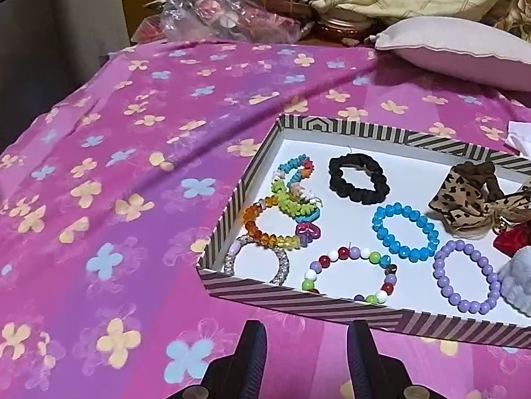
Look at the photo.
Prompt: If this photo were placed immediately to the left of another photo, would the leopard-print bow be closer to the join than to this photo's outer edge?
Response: yes

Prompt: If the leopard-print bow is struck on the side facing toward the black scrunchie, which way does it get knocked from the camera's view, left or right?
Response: right

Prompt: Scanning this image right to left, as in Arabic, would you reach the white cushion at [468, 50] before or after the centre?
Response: before

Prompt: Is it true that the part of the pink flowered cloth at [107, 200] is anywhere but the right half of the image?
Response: yes

